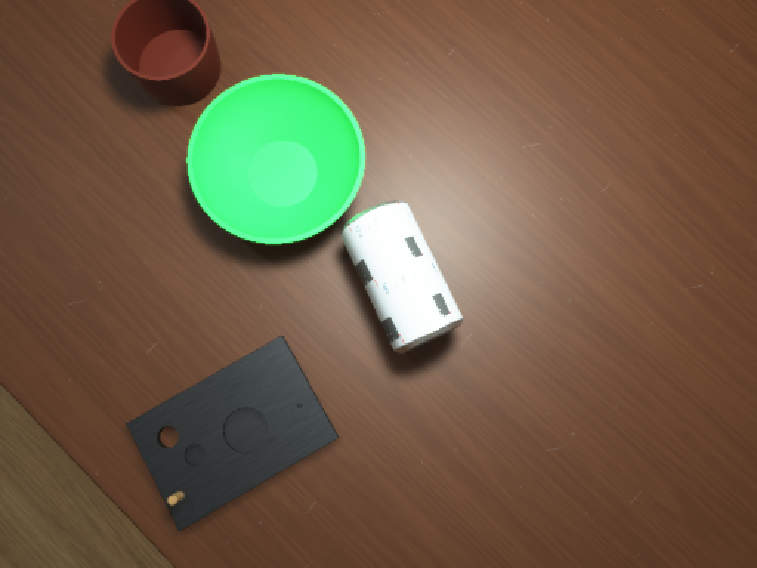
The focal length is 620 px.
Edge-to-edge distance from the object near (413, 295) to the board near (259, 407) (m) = 0.08 metres
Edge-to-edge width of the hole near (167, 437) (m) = 0.02 metres
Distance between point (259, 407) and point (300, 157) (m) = 0.24 metres
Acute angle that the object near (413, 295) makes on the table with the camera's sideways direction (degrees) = 65 degrees
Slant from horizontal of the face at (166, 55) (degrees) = 0 degrees
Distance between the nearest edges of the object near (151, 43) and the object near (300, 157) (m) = 0.03 metres
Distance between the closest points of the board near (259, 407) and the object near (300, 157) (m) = 0.08 metres
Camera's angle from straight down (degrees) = 10 degrees
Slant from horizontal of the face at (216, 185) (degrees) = 44 degrees
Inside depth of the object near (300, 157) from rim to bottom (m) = 0.04 metres
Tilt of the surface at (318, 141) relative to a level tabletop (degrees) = 37 degrees
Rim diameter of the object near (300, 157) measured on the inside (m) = 0.15 metres
